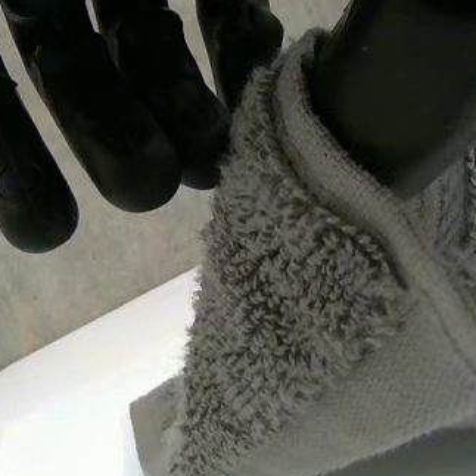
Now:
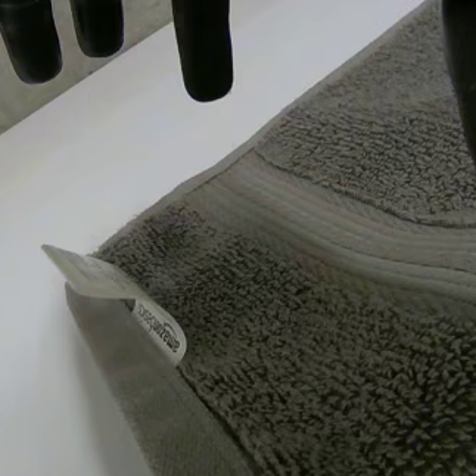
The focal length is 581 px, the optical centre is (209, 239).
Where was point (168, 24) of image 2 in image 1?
hidden
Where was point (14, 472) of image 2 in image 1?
out of view
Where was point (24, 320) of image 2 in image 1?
out of view
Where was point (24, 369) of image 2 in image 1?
out of view
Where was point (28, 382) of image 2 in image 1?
out of view
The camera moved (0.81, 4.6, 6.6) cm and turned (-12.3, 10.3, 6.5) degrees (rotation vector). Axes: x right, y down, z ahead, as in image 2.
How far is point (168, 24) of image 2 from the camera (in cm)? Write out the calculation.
In image 1: hidden, so can't triangulate
Depth by eye ≈ 60.5 cm
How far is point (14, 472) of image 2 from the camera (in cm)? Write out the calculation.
In image 1: out of view, so can't triangulate
Depth by eye ≈ 22.1 cm
